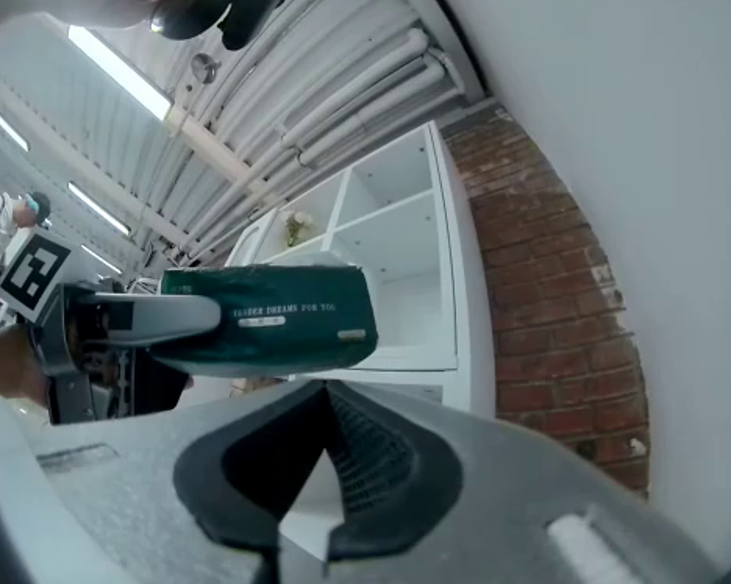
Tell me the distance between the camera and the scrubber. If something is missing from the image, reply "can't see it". can't see it
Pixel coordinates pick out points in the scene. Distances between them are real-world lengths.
distance the spot at pixel (124, 130) and the spot at pixel (155, 89) 1403mm
Point to the pack. If something is missing from the image, reply "can't see it". (272, 319)
